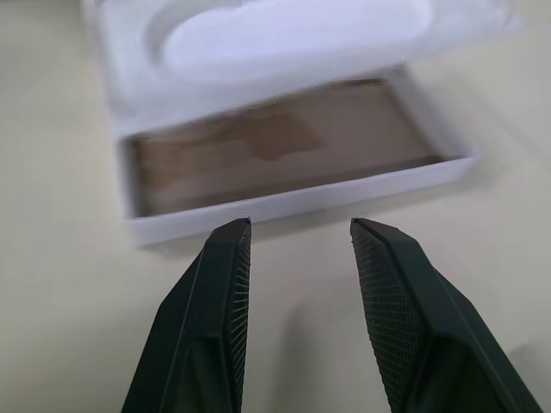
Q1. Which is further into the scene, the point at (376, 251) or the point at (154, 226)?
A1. the point at (154, 226)

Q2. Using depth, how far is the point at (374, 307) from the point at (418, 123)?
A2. 0.153 meters

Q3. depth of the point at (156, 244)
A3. 0.142 meters

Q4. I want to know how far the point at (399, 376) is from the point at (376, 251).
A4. 0.026 meters

